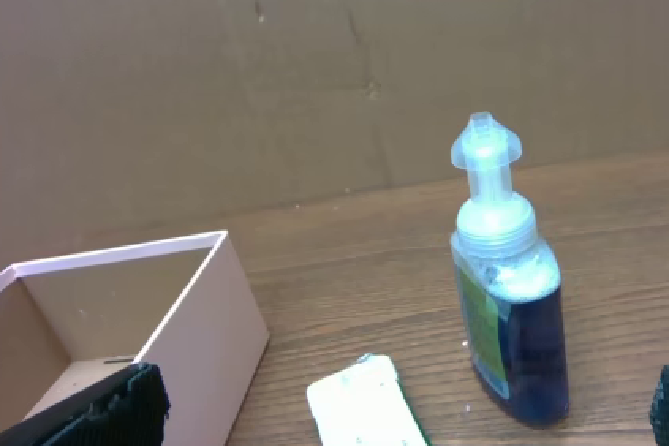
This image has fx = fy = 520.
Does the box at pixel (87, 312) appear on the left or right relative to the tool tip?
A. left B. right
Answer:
A.
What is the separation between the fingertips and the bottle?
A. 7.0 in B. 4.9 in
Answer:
A.
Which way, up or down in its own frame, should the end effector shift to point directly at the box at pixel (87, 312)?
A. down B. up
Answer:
A.
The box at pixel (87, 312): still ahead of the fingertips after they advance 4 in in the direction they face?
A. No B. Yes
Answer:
B.
